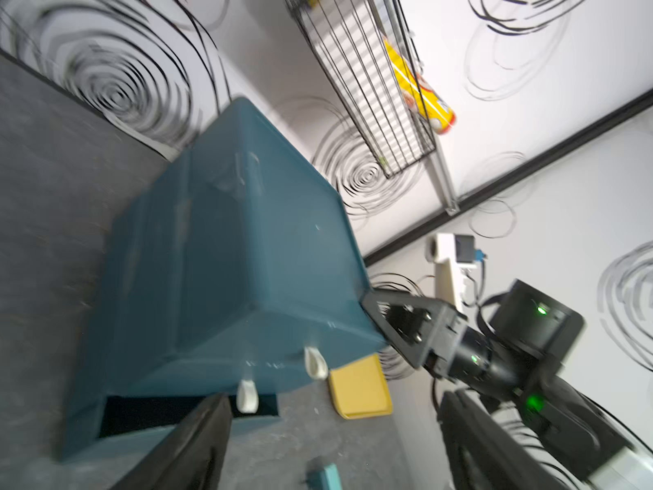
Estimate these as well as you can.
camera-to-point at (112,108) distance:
17.0 inches.
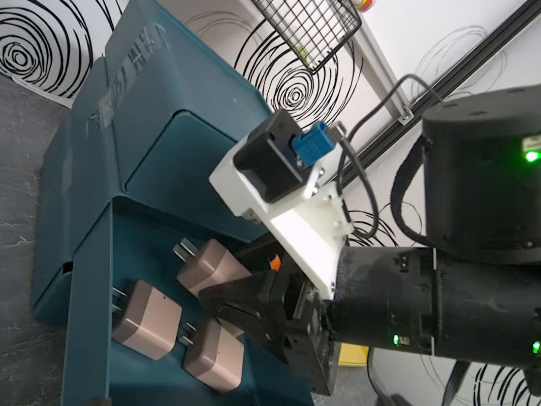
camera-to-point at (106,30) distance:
20.0 inches.
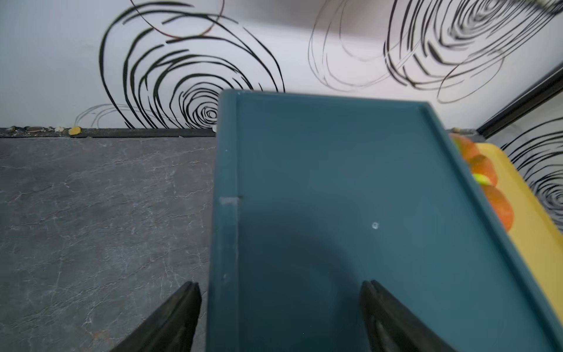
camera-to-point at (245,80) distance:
14.3 inches.
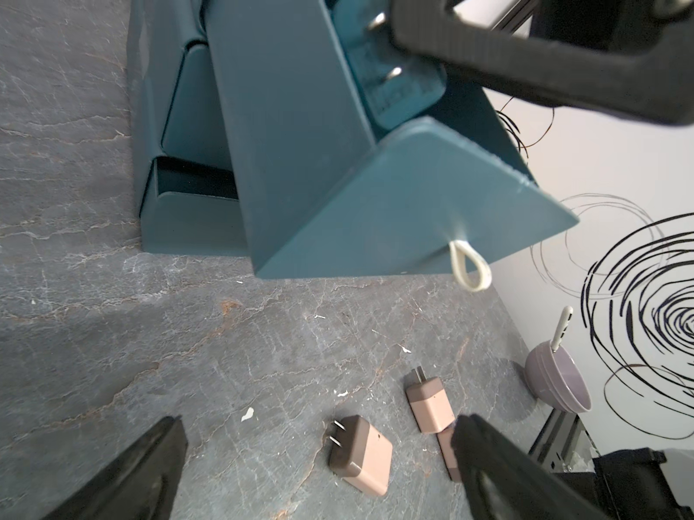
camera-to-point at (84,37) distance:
10.5 inches.
